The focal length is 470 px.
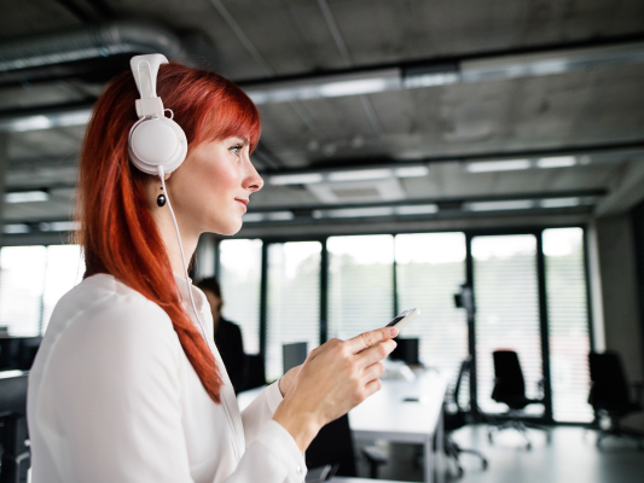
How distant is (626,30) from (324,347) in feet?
11.2

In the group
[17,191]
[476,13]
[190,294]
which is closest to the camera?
[190,294]

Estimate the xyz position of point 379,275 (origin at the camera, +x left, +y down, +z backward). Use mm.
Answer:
(-1037, 615, -8423)

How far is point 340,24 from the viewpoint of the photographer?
119 inches

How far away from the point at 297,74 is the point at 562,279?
610cm

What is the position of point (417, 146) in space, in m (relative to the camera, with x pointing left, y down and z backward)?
(-1.08, -1.08, -5.34)

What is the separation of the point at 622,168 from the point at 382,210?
3.41 meters

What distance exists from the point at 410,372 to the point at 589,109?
3.18 m

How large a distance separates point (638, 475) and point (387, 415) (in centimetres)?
362

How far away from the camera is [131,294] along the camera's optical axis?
2.17 feet

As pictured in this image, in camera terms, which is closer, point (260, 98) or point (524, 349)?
point (260, 98)

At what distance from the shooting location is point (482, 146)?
5313 mm

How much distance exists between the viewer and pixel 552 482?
460 cm

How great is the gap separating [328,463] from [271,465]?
1885mm

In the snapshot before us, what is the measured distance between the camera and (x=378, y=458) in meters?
2.72

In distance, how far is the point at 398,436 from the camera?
2.63 meters

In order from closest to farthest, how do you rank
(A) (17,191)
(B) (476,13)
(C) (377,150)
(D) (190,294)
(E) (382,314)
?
(D) (190,294) → (B) (476,13) → (C) (377,150) → (A) (17,191) → (E) (382,314)

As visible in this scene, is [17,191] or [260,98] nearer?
[260,98]

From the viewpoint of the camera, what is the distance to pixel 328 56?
3.41 m

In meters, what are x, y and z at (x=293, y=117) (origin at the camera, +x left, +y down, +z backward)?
(0.28, -1.19, -4.54)

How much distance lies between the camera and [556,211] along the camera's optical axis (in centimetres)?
771

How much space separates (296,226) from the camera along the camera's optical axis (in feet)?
29.2

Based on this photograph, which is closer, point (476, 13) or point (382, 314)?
point (476, 13)
